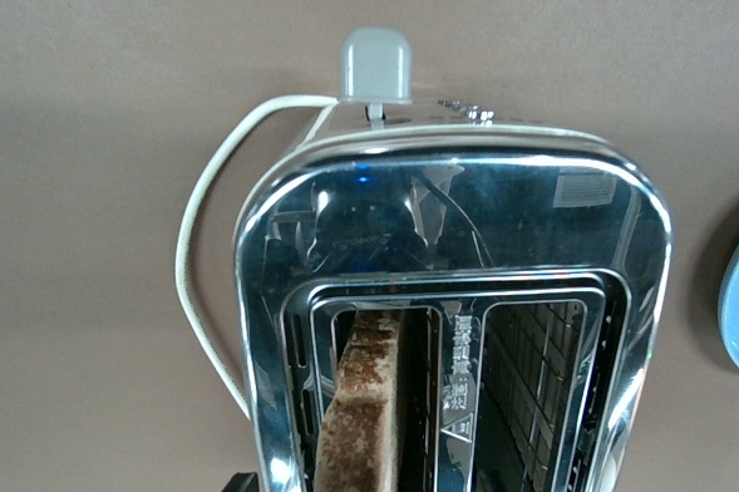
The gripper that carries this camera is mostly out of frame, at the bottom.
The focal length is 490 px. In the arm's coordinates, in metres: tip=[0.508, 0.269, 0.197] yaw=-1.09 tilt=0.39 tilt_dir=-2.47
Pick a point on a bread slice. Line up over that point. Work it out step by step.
Bread slice: pixel (361, 432)
Going straight down, the gripper lands at: (370, 490)
Error right in the picture ≈ -0.002 m
Error up in the picture ≈ 0.027 m
Picture right, in the arm's axes = (cos(yaw), sin(yaw)) = (cos(-1.09), sin(-1.09)) = (0.462, -0.887)
Picture up, in the arm's axes = (-sin(yaw), cos(yaw)) = (0.887, 0.462)
Move = error right × picture right + error up × picture up = -0.002 × (0.462, -0.887) + 0.027 × (0.887, 0.462) = (0.023, 0.014) m
New position = tip + move = (0.508, 0.269) + (0.023, 0.014) = (0.531, 0.283) m
Length of the move = √(0.023² + 0.014²) = 0.027 m
Already lined up (within 0.02 m)? 0.027 ≥ 0.02, so no
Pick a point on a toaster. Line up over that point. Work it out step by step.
Toaster: pixel (515, 237)
Going straight down, the gripper lands at: (370, 490)
Error right in the picture ≈ 0.050 m
Error up in the picture ≈ 0.079 m
Picture right, in the arm's axes = (cos(yaw), sin(yaw)) = (cos(-1.09), sin(-1.09)) = (0.462, -0.887)
Picture up, in the arm's axes = (-sin(yaw), cos(yaw)) = (0.887, 0.462)
Move = error right × picture right + error up × picture up = 0.050 × (0.462, -0.887) + 0.079 × (0.887, 0.462) = (0.093, -0.008) m
New position = tip + move = (0.508, 0.269) + (0.093, -0.008) = (0.601, 0.261) m
Length of the move = √(0.093² + (-0.008)²) = 0.093 m
Already lined up (within 0.02 m)? 0.093 ≥ 0.02, so no
